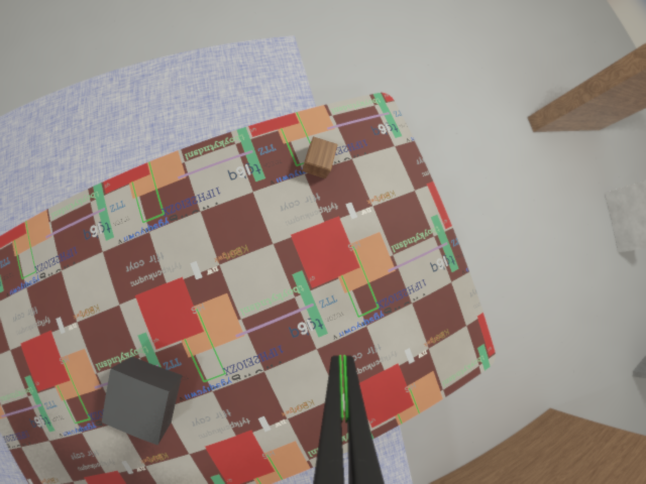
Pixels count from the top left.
What's the depth to the point at (23, 89)?
(1) 165.5 inches (2) 32.8 inches (3) 96.5 inches (4) 56.3 inches

2

What's the depth to the cube located at (140, 399)?
(1) 1.9 inches (2) 16.3 inches (3) 7.9 inches (4) 3.8 inches

3

What's the depth to the block located at (319, 157)?
(1) 11.1 inches (2) 16.9 inches

1

What's the depth to the point at (257, 461)?
(1) 15.5 inches (2) 10.1 inches

2

